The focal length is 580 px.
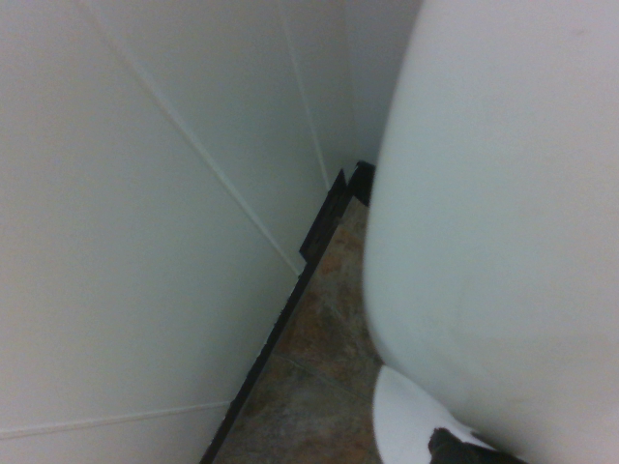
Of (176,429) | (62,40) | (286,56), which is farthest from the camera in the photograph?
(176,429)

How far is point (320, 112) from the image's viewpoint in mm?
548

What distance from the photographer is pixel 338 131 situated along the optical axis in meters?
0.64

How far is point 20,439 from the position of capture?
1.050ft

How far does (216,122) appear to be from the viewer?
36.5 cm

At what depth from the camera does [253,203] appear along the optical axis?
494mm

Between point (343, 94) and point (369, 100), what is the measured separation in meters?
0.04

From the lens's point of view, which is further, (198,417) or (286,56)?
(198,417)

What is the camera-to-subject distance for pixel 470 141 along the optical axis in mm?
140

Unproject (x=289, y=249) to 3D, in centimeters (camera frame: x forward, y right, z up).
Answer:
(67.7, -2.5, -2.7)

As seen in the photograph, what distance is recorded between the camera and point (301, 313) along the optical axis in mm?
918

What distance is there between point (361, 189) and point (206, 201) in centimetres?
49.5

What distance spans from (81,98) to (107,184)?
2.12 inches

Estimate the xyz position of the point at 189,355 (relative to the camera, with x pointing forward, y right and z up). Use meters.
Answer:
(0.522, -0.108, -0.114)

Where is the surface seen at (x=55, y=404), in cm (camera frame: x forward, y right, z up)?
(33.9, -14.6, -10.2)

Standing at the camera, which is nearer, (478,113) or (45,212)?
(478,113)

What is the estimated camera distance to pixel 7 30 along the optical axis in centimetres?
19.9

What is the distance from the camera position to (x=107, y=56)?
251 millimetres

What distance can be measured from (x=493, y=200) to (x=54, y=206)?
0.650 ft

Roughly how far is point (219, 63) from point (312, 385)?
0.66 m

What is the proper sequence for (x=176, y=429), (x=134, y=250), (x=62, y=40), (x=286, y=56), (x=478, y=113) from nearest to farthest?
(x=478, y=113) → (x=62, y=40) → (x=134, y=250) → (x=286, y=56) → (x=176, y=429)

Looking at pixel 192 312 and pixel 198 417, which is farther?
pixel 198 417

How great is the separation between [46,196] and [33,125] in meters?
0.04
